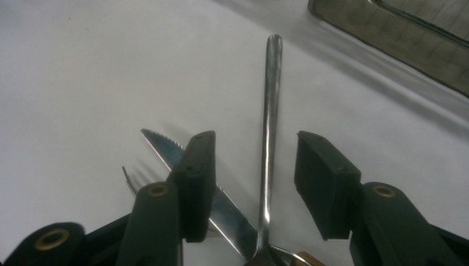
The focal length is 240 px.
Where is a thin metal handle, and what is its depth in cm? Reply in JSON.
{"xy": [274, 42], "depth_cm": 16.2}
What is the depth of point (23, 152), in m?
0.161
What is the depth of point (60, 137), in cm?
16.1
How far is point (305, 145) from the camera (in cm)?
8.9
